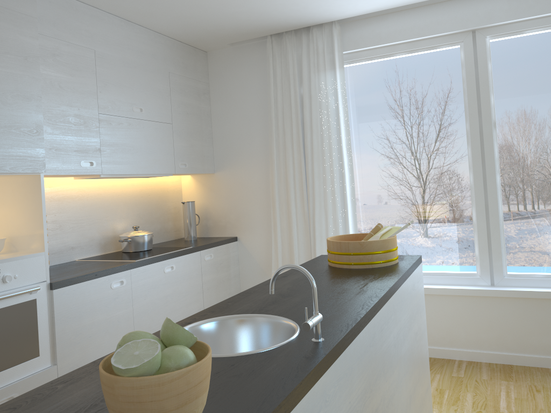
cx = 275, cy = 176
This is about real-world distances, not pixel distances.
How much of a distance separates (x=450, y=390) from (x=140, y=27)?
134 inches

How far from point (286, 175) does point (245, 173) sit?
0.45 m

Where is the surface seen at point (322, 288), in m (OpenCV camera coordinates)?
(0.20, 0.47, 2.01)

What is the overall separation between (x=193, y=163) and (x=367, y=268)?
2230 mm

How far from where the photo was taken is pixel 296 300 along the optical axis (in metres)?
1.83

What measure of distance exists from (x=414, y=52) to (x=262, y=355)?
3.12 metres

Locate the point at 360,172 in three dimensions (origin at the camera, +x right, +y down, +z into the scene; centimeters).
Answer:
(71, -3, 398)

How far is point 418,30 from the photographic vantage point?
3681 millimetres

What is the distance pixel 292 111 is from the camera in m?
4.06

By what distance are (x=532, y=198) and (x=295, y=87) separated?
2015mm

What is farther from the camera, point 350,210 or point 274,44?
point 274,44

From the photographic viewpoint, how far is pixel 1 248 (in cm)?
262

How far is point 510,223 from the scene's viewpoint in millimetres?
3505

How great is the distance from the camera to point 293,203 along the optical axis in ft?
13.3

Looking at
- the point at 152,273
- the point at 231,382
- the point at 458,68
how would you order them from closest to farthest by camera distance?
1. the point at 231,382
2. the point at 152,273
3. the point at 458,68

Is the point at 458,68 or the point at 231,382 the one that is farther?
the point at 458,68

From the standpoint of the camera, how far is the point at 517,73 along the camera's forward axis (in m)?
3.48

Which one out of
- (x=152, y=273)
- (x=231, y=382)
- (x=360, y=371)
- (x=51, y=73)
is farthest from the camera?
(x=152, y=273)

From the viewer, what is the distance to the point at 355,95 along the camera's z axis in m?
4.00

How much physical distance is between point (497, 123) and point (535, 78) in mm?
396

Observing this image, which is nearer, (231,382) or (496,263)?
(231,382)

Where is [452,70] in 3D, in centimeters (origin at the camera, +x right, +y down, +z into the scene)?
(136, -81, 366)

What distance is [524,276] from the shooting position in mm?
3455
